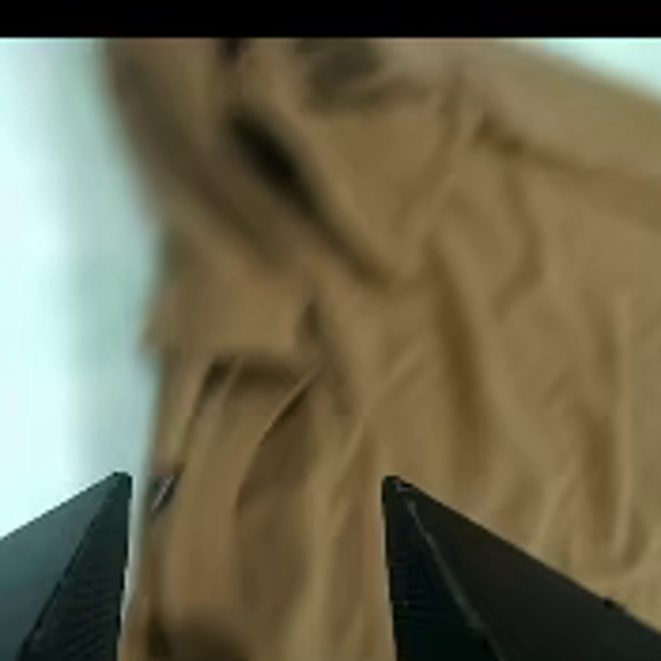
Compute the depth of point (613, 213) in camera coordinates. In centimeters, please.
47.7 cm

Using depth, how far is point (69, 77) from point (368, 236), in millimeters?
135 mm

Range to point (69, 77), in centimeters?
29.8 cm

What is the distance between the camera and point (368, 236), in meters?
0.376 m

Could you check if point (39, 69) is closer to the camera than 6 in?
nope

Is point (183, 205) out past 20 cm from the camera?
yep

